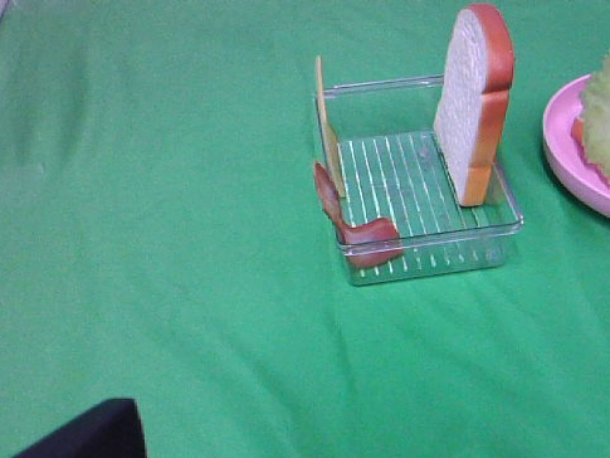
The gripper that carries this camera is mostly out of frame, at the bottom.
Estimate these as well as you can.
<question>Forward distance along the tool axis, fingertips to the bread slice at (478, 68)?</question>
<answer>36.4 cm</answer>
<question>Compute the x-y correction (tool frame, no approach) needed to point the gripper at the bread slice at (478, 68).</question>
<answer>right: 6.7 cm and up: 5.2 cm</answer>
